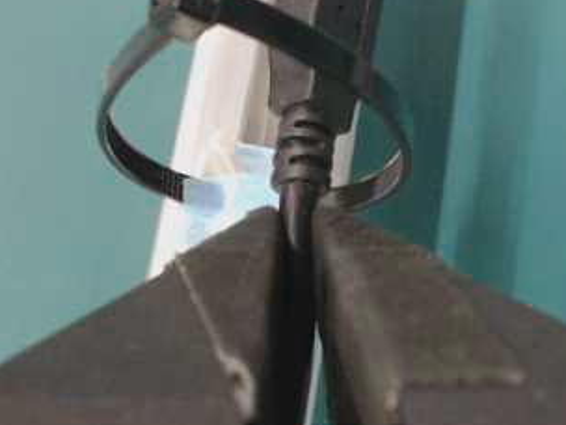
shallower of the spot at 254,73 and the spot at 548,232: spot at 254,73
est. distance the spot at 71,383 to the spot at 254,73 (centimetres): 13
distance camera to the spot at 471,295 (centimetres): 11
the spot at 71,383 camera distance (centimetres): 8
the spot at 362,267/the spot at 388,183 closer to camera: spot at 362,267
